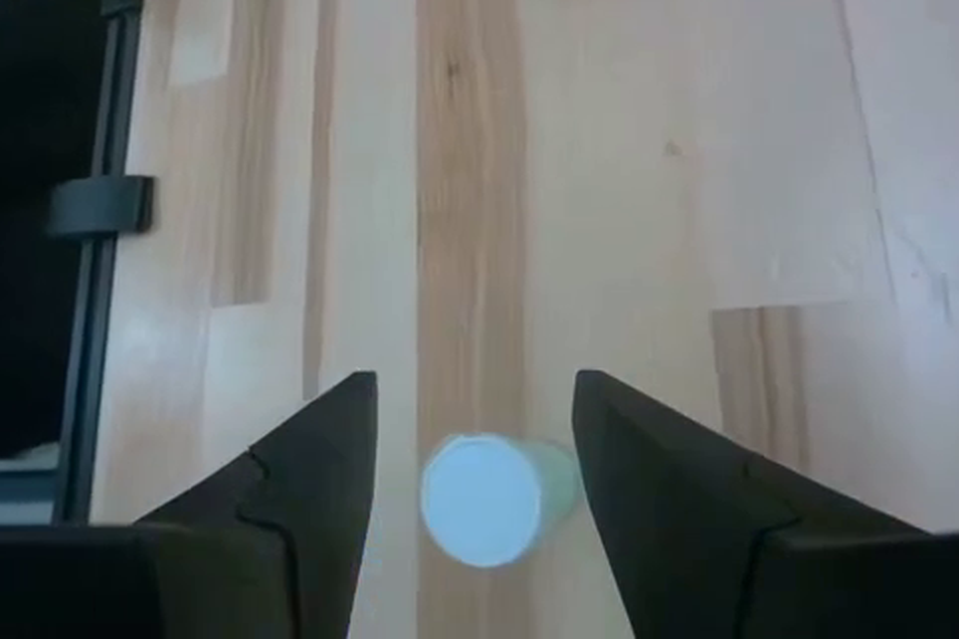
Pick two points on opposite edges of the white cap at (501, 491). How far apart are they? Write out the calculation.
Actual size ≈ 3.0 cm
Edge pixels: (490, 567), (509, 437)
Size in the image = sqrt((509 - 490)^2 + (567 - 437)^2) = 131 px
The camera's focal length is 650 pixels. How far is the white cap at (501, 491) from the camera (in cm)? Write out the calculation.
Distance = focal length * actual size / size in the image = 650 * 3.0 / 131 = 14.9 cm
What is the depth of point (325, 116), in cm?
26.2
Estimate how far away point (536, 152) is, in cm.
22.3
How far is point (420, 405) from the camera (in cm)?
22.2
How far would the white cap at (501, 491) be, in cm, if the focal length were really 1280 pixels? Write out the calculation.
Distance = focal length * actual size / size in the image = 1280 * 3.0 / 131 = 29.3 cm
